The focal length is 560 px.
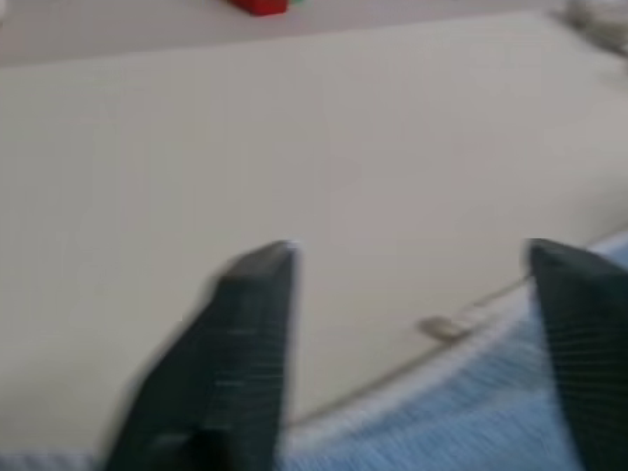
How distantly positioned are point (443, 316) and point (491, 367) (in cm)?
3.4

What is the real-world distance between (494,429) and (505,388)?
19 millimetres

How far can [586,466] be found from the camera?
7.9 cm

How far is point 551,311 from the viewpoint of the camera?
9.3 cm

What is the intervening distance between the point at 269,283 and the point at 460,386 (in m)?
0.136

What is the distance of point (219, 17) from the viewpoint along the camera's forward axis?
0.470 m

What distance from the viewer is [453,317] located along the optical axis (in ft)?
0.763

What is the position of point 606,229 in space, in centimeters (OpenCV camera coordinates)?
(16.7, -0.3, 30.3)

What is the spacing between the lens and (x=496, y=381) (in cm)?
19.8

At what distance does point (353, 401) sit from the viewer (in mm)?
195

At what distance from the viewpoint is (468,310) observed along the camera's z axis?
0.777ft

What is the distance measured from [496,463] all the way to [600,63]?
51.4 cm

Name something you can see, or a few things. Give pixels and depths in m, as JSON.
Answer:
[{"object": "small loop tag", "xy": [446, 325], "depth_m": 0.229}]

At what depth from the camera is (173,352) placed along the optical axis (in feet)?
0.241

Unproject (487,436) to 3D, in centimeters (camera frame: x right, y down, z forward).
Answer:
(5.7, 6.6, 17.9)
